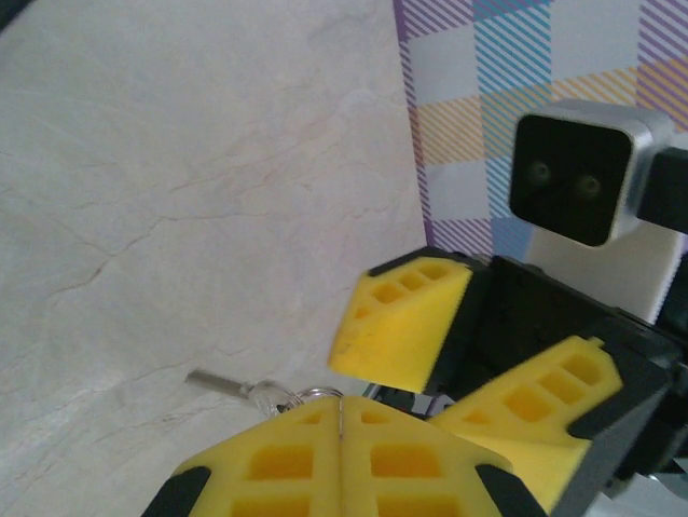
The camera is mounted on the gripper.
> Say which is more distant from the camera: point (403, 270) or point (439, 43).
point (439, 43)
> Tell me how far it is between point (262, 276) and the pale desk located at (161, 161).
10.7 centimetres
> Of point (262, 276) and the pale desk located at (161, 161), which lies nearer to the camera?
the pale desk located at (161, 161)
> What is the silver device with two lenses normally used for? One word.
Imaging
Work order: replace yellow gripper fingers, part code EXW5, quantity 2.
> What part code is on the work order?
The part code is EXW5.
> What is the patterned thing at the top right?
A checked cloth
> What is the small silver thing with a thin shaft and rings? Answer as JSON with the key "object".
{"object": "key"}
